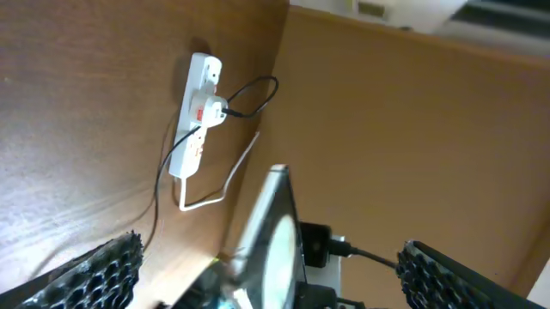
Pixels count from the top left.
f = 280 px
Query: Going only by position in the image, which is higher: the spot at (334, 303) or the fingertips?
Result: The fingertips
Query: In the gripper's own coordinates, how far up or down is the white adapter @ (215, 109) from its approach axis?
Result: 5.3 centimetres down
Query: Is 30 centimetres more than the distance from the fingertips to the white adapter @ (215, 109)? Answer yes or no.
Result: No
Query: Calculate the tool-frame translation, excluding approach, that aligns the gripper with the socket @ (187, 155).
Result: 14.6 centimetres to the left; 13.3 centimetres down
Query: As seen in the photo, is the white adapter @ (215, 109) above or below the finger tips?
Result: Above
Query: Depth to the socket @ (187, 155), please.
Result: 46.2 centimetres
